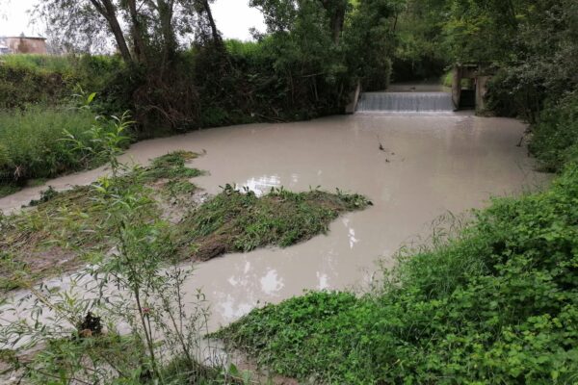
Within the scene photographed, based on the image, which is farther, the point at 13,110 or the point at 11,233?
the point at 13,110

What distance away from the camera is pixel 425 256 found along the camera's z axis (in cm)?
368

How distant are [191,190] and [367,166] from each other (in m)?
3.72

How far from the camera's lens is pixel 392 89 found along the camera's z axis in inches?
831

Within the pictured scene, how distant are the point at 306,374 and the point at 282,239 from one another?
245 cm

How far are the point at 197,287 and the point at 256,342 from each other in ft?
4.39

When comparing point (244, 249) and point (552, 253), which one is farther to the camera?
point (244, 249)

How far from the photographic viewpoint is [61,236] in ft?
6.96

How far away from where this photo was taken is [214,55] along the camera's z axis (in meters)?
14.2

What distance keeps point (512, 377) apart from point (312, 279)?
2.34 metres

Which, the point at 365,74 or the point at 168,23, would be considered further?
the point at 365,74

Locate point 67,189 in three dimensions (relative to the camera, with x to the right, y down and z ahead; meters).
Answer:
(-4.21, -0.06, 7.64)

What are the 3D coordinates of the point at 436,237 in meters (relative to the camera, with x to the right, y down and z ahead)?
(1.69, 0.51, 4.58)

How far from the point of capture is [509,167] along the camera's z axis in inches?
311

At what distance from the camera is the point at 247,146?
10938mm

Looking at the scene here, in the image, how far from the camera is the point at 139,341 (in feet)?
7.88

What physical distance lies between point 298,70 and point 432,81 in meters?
14.5

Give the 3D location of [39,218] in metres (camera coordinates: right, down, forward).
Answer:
(-1.62, 0.17, 2.60)

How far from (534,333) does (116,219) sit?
2442 millimetres

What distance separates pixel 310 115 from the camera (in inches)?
591

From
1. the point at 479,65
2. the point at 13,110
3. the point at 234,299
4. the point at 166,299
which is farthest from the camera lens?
the point at 479,65

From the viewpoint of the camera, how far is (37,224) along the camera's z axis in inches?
96.9

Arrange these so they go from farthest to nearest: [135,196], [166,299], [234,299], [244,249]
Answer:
[244,249], [234,299], [166,299], [135,196]
